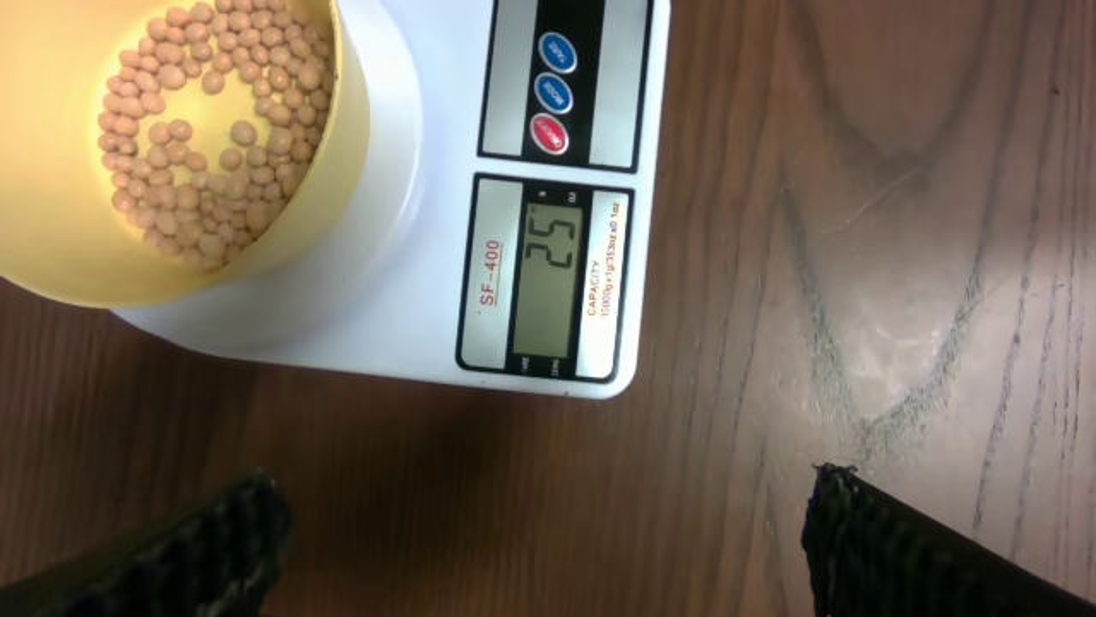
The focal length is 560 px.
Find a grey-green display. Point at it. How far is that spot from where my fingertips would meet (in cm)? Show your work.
Where the fingertips would meet: pixel (546, 506), depth: about 9.5 cm
Grey-green display: pixel (548, 317), depth: about 19.4 cm
Ahead = object depth - fingertip depth = 19.4 - 9.5 = 9.9 cm
Right of the fingertips: about 0.0 cm
Down from the fingertips: about -3.1 cm
Distance = sqrt(ahead^2 + right^2 + down^2) = sqrt(9.9^2 + 0.0^2 + (-3.1)^2) = 10.4 cm
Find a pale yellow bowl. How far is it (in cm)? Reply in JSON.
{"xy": [50, 172], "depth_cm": 16.7}
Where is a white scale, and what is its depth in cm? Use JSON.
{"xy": [386, 163], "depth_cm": 18.5}
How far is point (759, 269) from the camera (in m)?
0.20
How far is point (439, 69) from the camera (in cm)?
19.9
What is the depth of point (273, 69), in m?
0.18
